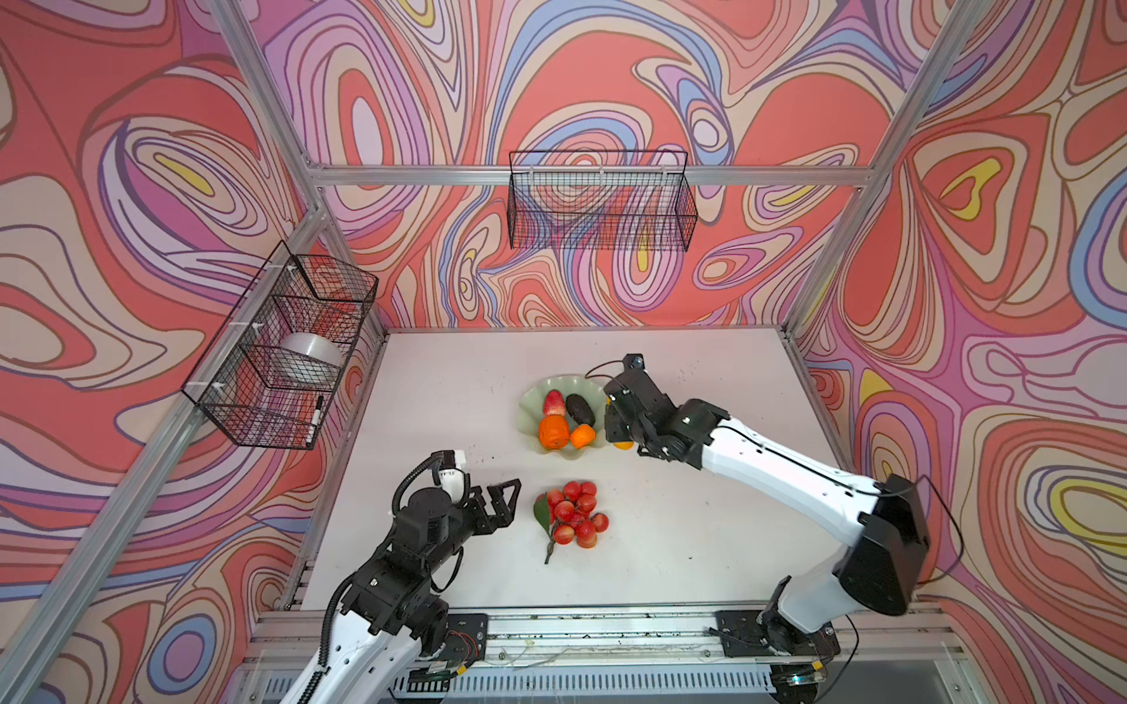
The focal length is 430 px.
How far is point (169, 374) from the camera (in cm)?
60.0
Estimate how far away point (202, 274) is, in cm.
66.5
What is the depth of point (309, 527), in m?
0.922
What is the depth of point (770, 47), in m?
0.782
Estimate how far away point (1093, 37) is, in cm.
55.4
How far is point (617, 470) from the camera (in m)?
0.969
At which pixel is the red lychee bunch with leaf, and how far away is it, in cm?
(568, 514), 82.5 cm
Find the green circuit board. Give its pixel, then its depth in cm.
(421, 679), 72.1 cm
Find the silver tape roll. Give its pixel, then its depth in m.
(304, 351), 0.755 m
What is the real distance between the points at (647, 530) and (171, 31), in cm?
112.4
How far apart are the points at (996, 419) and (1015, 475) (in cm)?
8.6
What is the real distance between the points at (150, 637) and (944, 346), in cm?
129.6
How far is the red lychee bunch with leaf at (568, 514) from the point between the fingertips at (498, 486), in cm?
15.3
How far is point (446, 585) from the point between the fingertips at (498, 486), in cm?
18.1
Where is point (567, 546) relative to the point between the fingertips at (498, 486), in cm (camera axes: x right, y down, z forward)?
12.3, 12.9, 5.1
